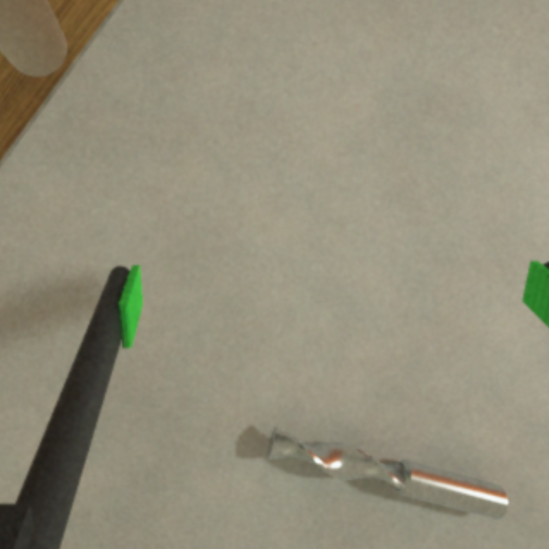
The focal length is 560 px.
Depth estimate for the surface at [327, 339], please. In inches, please.
Answer: 8.5 inches
Between the surface at [327, 152] and the surface at [432, 209], what's the distance, in inches?
Answer: 1.8 inches
Quick one: depth of the surface at [432, 209], in inches?
Answer: 8.7 inches
Which is the far one, the surface at [246, 267] or the surface at [546, 539]?
Answer: the surface at [546, 539]
How far away does the surface at [327, 152] sit from the point where this was shot, in inches?
Answer: 8.2 inches
Camera distance of the surface at [252, 162], in inches?
Answer: 8.0 inches
